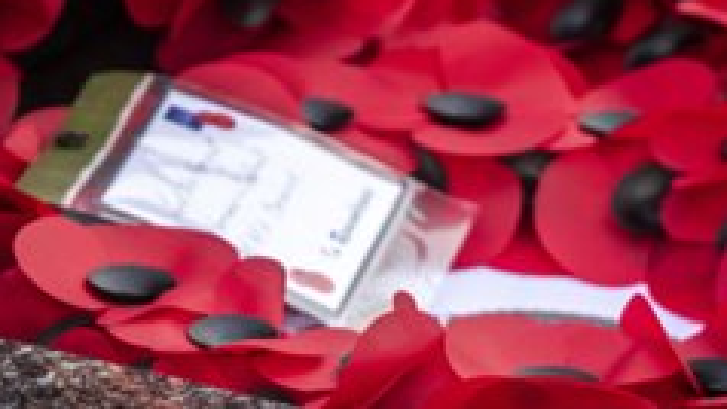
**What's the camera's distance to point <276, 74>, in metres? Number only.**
1.53

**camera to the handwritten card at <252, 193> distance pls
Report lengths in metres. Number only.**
1.47

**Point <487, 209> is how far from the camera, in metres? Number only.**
1.51

